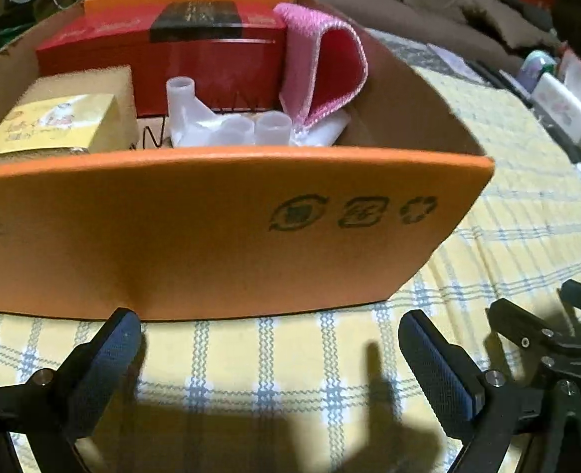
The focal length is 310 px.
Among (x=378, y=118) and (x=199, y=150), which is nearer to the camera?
(x=199, y=150)

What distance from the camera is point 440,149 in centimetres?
11.2

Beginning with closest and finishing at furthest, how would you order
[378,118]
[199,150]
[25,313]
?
1. [199,150]
2. [25,313]
3. [378,118]

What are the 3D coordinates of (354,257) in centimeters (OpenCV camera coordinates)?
(2.2, 0.7, 10.4)

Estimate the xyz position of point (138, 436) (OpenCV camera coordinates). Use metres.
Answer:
(-0.059, 0.082, 0.095)

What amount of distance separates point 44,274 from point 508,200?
13.12 inches

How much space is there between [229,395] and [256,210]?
8.3cm

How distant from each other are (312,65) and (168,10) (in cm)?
15.2

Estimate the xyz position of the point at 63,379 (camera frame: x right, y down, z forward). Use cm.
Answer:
(-5.9, 3.9, 5.9)

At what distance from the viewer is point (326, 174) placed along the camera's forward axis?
7.0cm

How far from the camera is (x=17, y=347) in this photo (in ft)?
0.325

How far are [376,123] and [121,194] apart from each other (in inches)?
5.56

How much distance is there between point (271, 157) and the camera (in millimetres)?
63

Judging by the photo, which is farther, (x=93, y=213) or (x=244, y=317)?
(x=244, y=317)

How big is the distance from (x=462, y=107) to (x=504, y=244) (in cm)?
23.9

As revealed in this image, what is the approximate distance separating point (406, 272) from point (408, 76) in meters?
0.093

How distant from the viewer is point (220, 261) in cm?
9.2

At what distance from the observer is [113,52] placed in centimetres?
16.4

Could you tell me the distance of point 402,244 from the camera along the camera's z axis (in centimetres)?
10.3

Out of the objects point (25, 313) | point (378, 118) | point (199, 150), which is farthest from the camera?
point (378, 118)

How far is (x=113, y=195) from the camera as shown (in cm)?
6.1

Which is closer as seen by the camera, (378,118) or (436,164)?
(436,164)

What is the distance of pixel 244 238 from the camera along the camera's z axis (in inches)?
3.30
